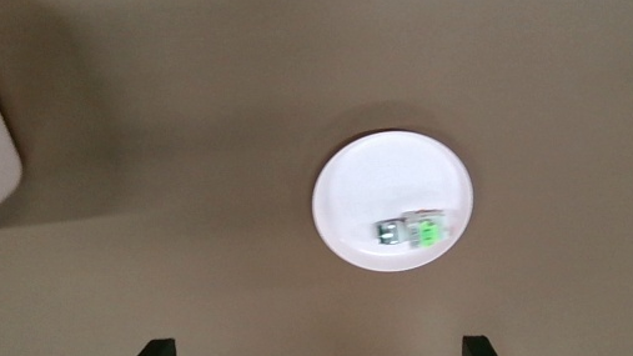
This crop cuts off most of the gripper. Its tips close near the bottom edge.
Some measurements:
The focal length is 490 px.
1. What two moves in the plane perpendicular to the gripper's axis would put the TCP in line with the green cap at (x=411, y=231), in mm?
84 mm right, then 60 mm down.
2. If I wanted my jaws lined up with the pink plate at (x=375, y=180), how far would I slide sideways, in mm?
41 mm right.
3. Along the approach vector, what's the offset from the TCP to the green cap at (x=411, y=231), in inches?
Around 15.7 in.
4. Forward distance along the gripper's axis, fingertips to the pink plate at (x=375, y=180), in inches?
Around 15.8 in.
